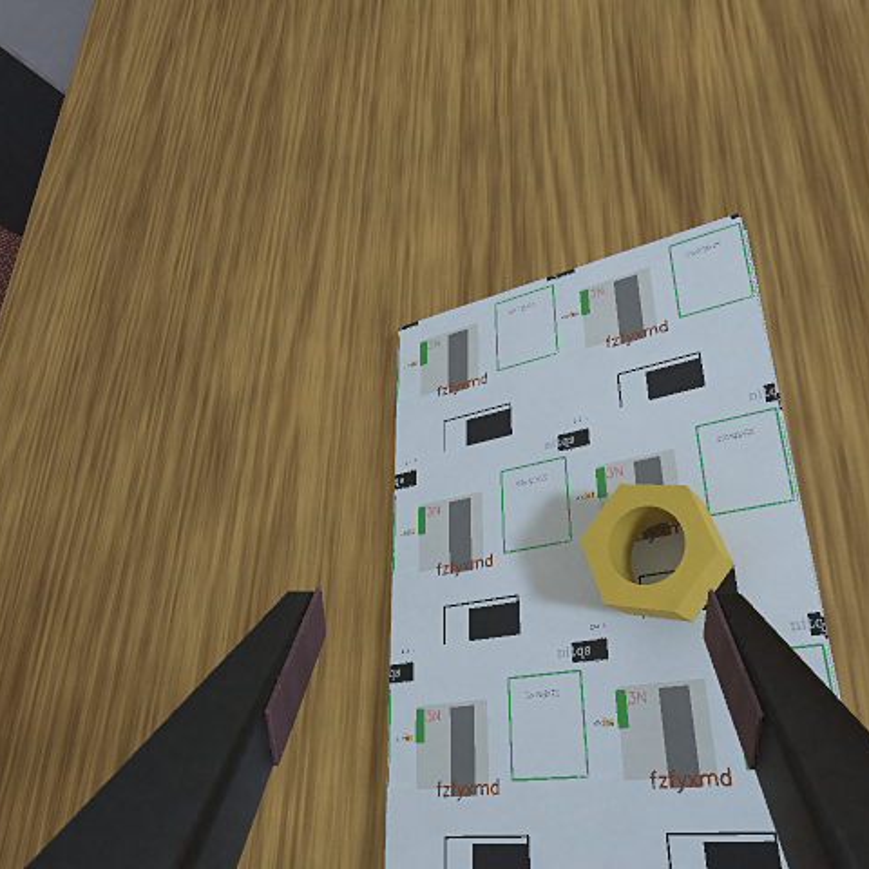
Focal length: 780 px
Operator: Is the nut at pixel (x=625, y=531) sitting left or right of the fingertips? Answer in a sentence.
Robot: To grasp the nut at pixel (x=625, y=531), the jaws have to slide right.
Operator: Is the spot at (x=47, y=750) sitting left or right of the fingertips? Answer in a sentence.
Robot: To grasp the spot at (x=47, y=750), the jaws have to slide left.
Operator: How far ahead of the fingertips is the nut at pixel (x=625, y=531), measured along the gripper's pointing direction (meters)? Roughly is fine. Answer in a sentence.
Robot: Along the tool axis, the nut at pixel (x=625, y=531) sits beyond the tool tip by 0.10 m.
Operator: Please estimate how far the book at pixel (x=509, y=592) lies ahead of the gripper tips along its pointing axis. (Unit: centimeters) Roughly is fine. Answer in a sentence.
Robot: The axial distance from the jaws to the book at pixel (x=509, y=592) is 11 cm.
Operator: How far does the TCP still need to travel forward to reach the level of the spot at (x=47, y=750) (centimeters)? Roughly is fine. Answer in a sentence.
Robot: Along the tool axis, the spot at (x=47, y=750) sits beyond the tool tip by 17 cm.
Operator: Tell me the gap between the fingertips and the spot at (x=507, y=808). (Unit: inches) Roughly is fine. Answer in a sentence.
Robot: The separation between the fingertips and the spot at (x=507, y=808) measures 5 in.
